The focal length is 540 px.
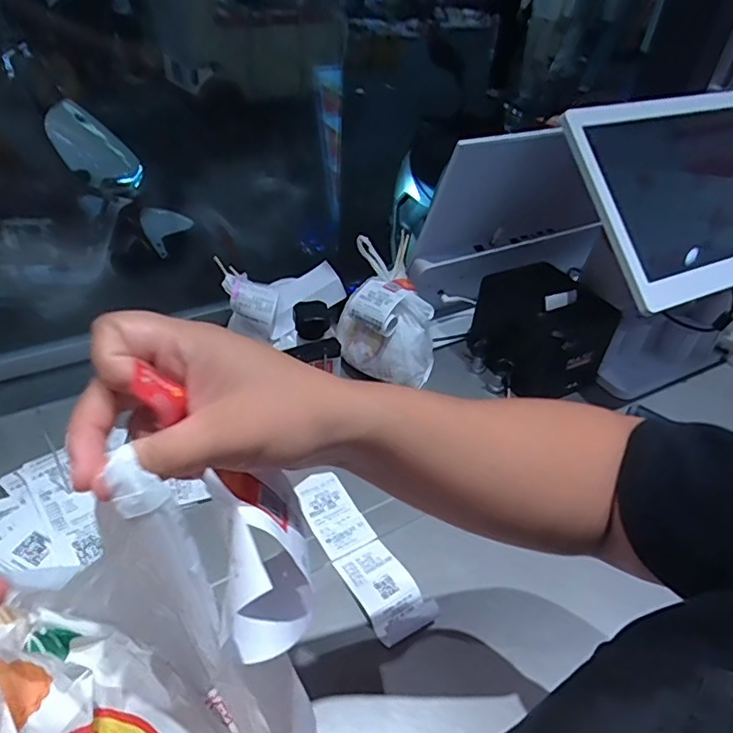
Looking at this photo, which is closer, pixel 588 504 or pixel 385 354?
pixel 588 504

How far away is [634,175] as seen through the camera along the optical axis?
2.511ft

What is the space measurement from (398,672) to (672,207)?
0.796 metres

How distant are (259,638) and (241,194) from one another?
2.615 feet

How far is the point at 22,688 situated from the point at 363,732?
0.266 m

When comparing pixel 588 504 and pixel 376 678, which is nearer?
pixel 588 504

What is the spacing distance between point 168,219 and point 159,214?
0.046m

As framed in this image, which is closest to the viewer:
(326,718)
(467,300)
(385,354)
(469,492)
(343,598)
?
(469,492)

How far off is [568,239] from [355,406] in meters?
0.680

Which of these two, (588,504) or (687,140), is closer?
(588,504)

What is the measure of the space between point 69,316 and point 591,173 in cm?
76.0

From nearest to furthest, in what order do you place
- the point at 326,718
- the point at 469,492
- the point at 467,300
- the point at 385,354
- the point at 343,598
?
the point at 469,492 < the point at 326,718 < the point at 343,598 < the point at 385,354 < the point at 467,300

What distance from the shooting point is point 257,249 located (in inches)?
33.89

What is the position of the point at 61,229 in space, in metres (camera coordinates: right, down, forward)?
(-1.288, -0.578, 2.290)

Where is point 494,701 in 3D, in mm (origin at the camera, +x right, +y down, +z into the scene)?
(107, 279, 451)

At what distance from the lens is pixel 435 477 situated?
0.914ft

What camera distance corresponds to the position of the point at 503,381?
73.4cm

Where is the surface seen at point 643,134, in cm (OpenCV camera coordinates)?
(34.8, -29.1, 68.0)

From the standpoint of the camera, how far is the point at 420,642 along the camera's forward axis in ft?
1.594

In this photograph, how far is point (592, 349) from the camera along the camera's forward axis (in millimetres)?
701

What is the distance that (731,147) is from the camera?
28.40 inches

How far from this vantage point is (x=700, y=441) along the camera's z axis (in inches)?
11.51

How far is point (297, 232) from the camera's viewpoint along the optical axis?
89.8 cm
